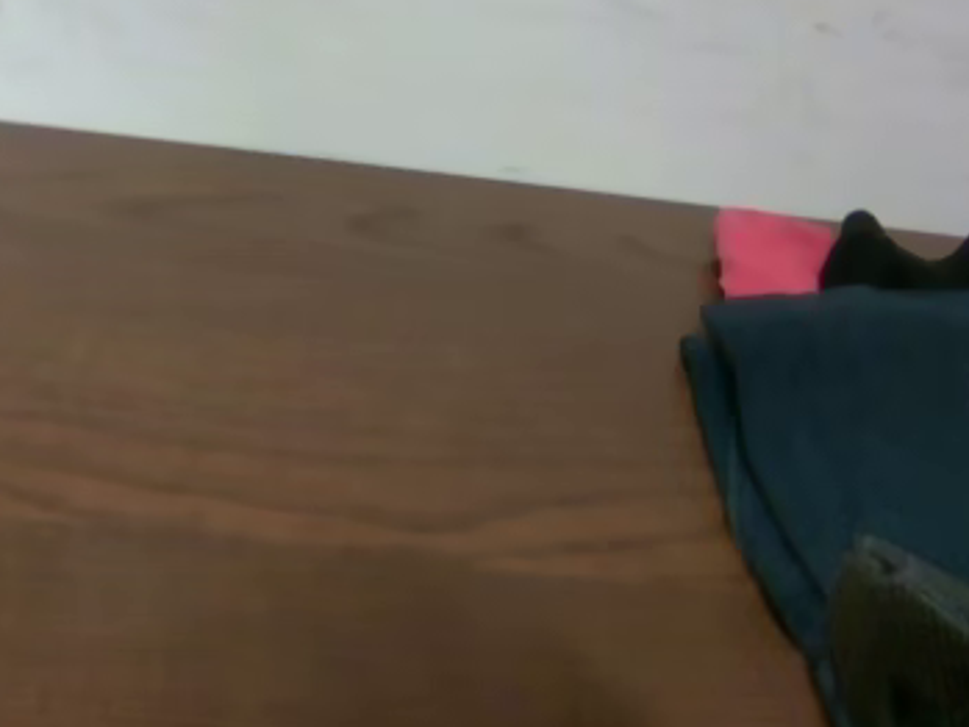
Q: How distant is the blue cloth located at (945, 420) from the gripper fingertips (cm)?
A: 34.3 cm.
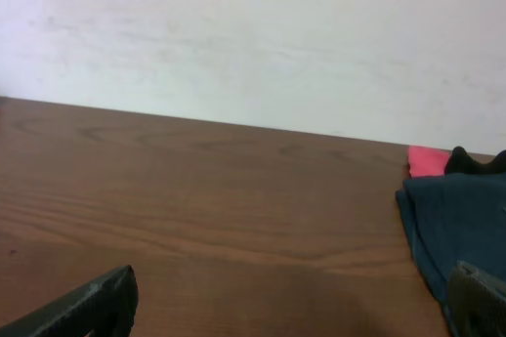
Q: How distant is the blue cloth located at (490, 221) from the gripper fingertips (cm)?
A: 34.3 cm.
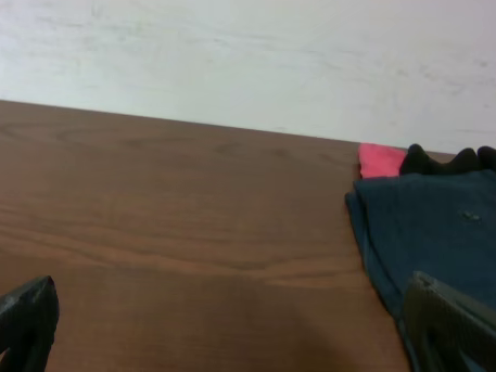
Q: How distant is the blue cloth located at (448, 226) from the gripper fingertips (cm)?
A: 34.3 cm.
